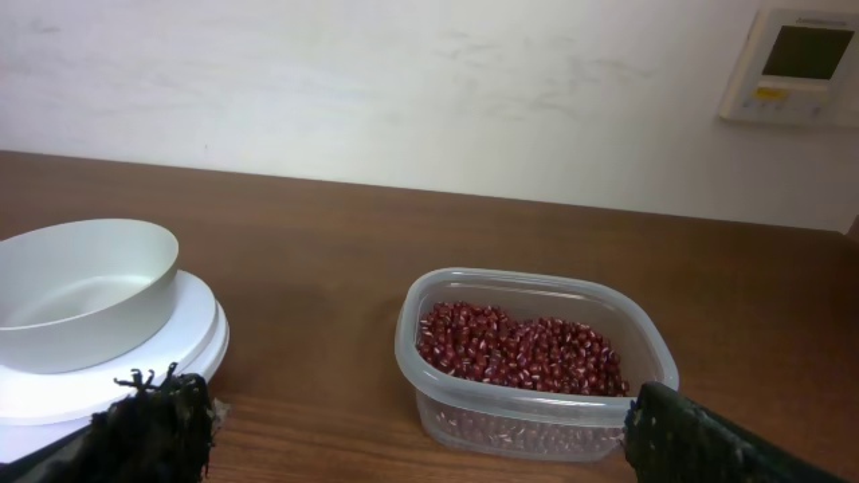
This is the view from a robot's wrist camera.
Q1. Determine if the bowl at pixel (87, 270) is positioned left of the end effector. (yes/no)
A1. Yes.

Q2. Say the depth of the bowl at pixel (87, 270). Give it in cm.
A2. 31.4 cm from the camera.

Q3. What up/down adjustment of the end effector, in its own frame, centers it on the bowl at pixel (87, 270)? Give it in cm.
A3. It's 7.8 cm down in the gripper's frame.

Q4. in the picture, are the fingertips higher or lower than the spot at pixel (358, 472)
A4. In the picture, the fingertips appear higher than the spot at pixel (358, 472).

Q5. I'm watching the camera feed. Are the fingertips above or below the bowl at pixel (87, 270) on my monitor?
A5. The fingertips appear below the bowl at pixel (87, 270) in the frame.

